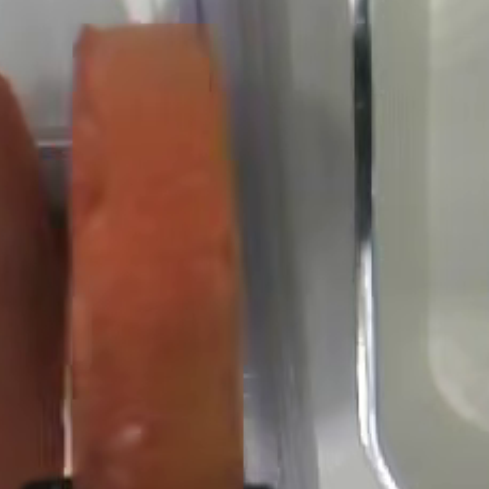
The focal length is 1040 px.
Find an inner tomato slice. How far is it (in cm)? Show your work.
Location: (152, 438)
Edge pixels: (71, 417), (242, 417)
Span in pixels = 242 - 71 = 171 px
Real span ≈ 1.6 cm
Distance = focal length · real span / span in pixels = 1040 · 1.6 / 171 = 9.7 cm
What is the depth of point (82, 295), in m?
0.097
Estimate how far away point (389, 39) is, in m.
0.163
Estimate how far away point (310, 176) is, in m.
0.176
